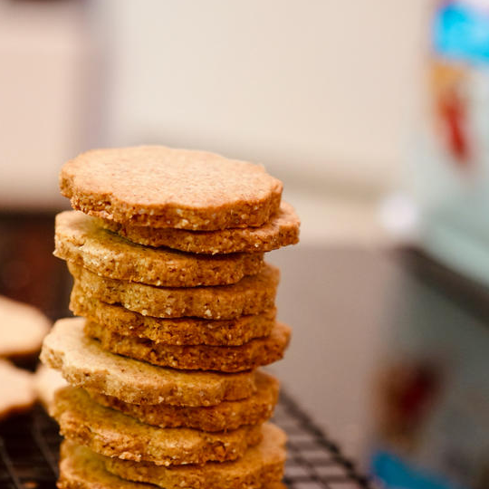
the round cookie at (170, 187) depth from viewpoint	0.43 m
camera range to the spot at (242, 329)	0.44 m
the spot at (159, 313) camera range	0.43 m
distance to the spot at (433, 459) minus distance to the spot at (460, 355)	-0.10 m
